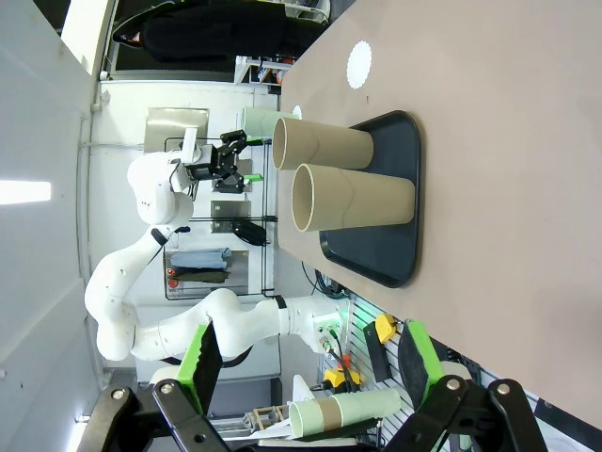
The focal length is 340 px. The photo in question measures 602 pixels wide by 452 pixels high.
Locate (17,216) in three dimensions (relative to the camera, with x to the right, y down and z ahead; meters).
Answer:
(-2.299, -0.158, 2.064)

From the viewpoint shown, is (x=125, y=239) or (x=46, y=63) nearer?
(x=46, y=63)

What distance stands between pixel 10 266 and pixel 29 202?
0.617m

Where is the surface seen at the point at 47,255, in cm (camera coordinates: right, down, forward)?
(-244.5, 19.0, 263.1)

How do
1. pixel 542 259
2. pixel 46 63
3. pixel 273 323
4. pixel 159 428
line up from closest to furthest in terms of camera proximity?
pixel 159 428, pixel 542 259, pixel 273 323, pixel 46 63

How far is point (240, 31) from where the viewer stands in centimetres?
201.1

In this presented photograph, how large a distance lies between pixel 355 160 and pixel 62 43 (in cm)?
347.2

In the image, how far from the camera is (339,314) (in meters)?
0.964

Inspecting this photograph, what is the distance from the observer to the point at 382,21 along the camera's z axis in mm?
498

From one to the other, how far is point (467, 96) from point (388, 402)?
65.1 centimetres

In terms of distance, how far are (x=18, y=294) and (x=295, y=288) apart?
107.93 inches

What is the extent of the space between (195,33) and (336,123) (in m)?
1.845

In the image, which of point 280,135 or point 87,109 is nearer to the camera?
point 280,135

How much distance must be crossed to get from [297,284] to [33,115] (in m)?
3.070

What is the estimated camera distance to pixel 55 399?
95.25 inches

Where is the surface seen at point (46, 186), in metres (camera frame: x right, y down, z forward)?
(-2.425, -0.461, 2.573)

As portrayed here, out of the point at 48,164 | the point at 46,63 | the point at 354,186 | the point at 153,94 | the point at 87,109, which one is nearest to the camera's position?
the point at 354,186

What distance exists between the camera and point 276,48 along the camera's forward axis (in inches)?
87.38

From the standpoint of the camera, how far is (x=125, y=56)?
3552 mm

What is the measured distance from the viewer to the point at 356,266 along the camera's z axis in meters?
0.611

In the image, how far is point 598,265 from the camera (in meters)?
0.208

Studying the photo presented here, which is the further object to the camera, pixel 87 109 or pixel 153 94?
pixel 153 94

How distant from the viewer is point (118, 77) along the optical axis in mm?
3557
